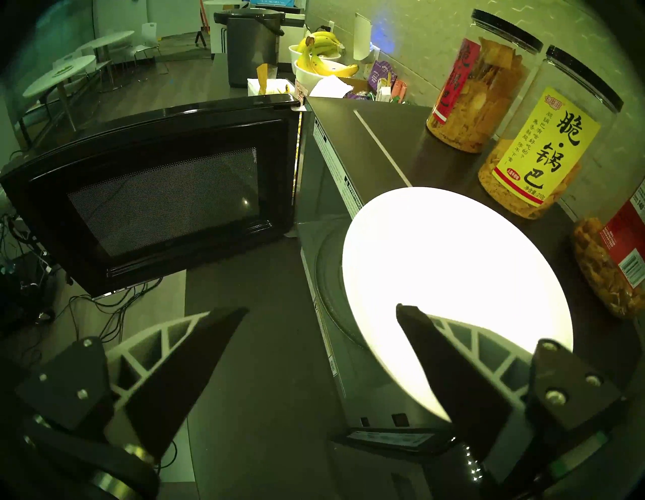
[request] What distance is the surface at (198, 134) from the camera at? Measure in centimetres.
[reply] 30.3 centimeters
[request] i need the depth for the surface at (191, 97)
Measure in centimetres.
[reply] 278.3 centimeters
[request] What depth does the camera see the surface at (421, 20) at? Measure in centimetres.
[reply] 52.9 centimeters
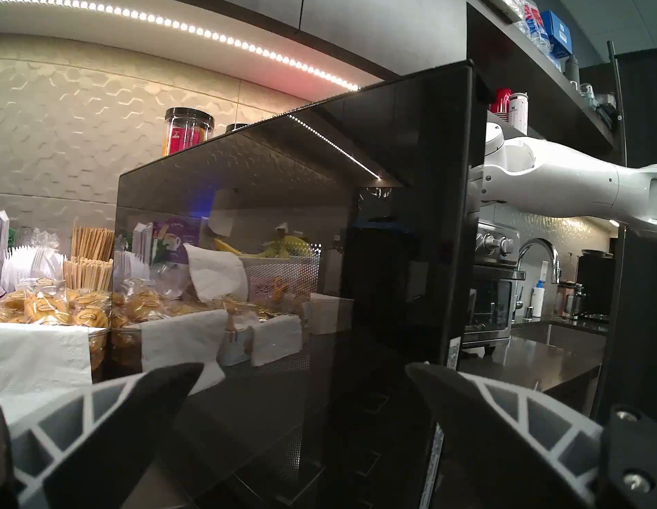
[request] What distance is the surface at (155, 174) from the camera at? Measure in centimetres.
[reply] 30.9 centimeters
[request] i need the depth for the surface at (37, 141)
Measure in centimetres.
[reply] 60.9 centimeters
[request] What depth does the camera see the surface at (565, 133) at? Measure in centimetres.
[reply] 161.2 centimeters
